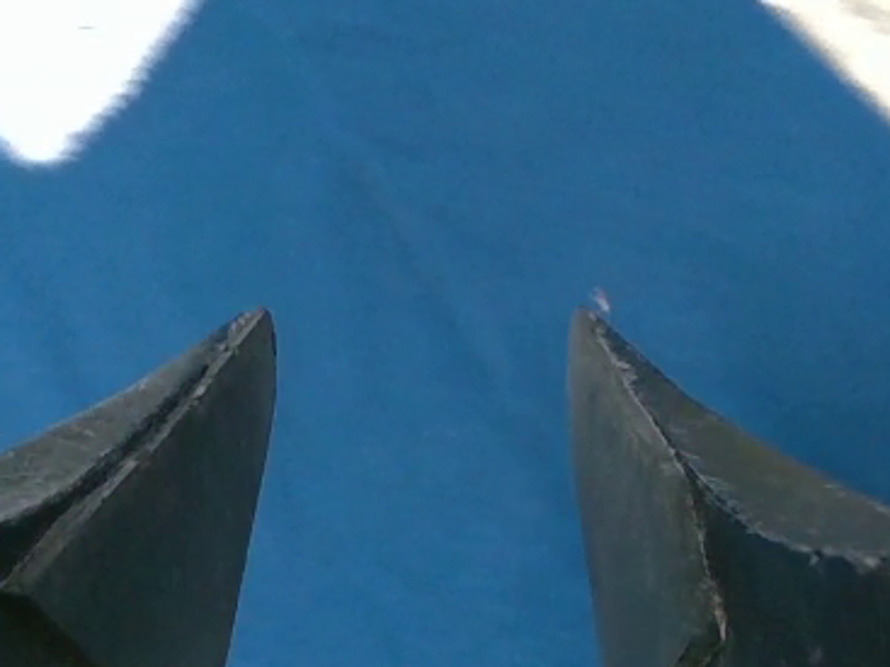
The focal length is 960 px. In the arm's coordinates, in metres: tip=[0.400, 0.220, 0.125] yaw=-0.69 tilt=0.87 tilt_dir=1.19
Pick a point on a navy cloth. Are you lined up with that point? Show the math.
Navy cloth: pixel (466, 95)
Spot straight below the gripper: (572, 268)
Offset right in the image ~ -0.029 m
Offset up in the image ~ 0.045 m
Image right, in the arm's axes = (cos(yaw), sin(yaw)) = (cos(-0.69), sin(-0.69)) = (0.771, -0.637)
Image up, in the arm's axes = (-sin(yaw), cos(yaw)) = (0.637, 0.771)
Move = offset right * image right + offset up * image up = -0.029 * (0.771, -0.637) + 0.045 * (0.637, 0.771) = (0.006, 0.053) m
Goal = tip + move = (0.400, 0.220) + (0.006, 0.053) = (0.406, 0.273) m
Distance to move = sqrt(0.006**2 + 0.053**2) = 0.053 m
Lined up (within 0.02 m)? 0.053 >= 0.02, so no
